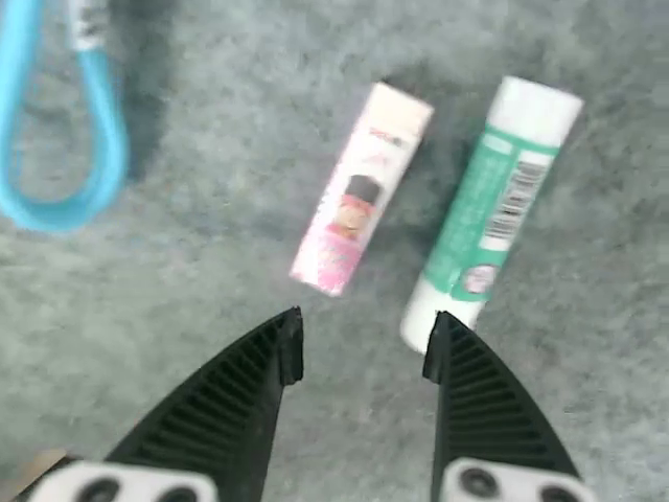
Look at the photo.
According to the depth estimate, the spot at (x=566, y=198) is 5.7 inches from the camera.
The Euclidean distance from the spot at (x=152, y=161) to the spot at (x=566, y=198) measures 5.0 inches.
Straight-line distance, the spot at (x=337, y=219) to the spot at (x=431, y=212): 1.3 inches.
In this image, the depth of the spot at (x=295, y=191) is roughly 5.8 inches.
